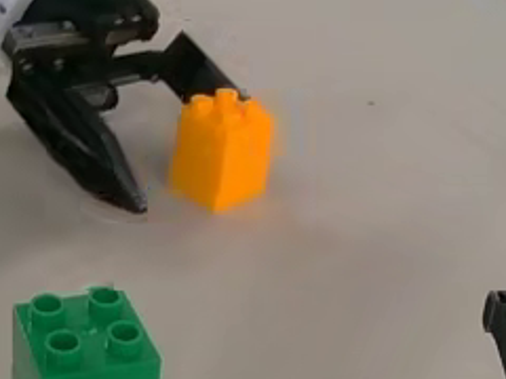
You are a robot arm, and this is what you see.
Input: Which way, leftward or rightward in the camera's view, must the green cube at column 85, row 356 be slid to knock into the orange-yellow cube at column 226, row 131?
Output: rightward
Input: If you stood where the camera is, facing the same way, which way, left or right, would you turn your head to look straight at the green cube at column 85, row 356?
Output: left
